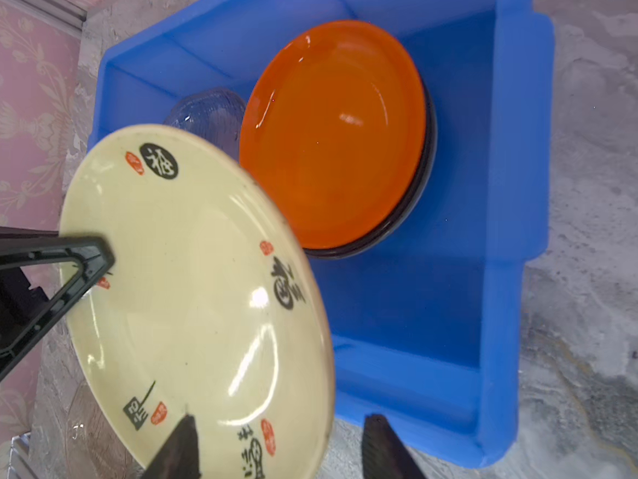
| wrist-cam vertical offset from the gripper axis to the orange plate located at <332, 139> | up 20 mm |
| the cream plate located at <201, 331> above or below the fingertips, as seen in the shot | above |
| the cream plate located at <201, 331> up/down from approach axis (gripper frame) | down 28 mm |
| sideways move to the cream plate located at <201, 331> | left 36 mm |
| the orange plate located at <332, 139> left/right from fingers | right 40 mm |
